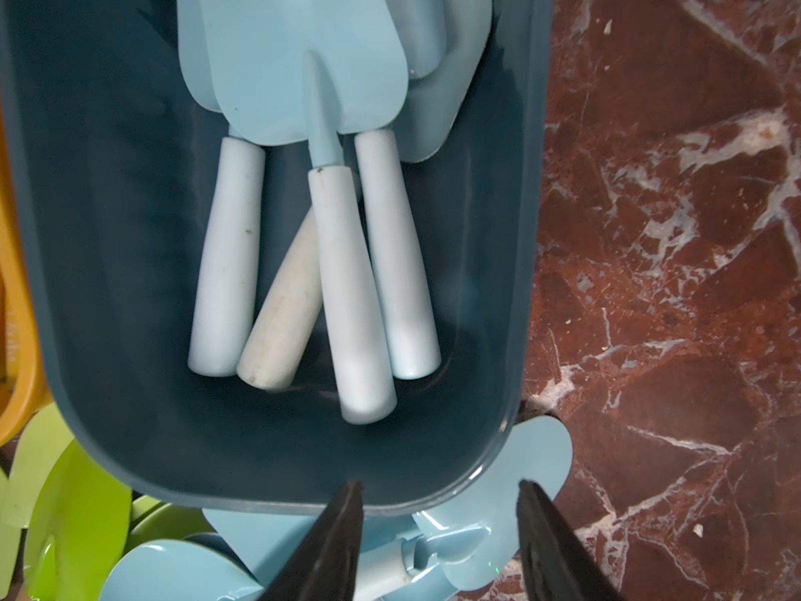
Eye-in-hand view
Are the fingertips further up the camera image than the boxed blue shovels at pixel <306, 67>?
No.
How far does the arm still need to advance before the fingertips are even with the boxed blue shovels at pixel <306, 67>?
The boxed blue shovels at pixel <306, 67>: 9 cm.
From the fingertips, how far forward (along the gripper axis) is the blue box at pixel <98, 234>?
Roughly 6 cm ahead of the tips.
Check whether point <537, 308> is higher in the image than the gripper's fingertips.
Yes.
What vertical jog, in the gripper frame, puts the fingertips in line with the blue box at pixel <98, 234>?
The TCP, moving up or down in the tool frame to center on the blue box at pixel <98, 234>, needs to go 5 cm up.
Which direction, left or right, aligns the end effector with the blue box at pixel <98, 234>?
Going by the photo, left.
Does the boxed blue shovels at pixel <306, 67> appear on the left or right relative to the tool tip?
It's left for the boxed blue shovels at pixel <306, 67>.
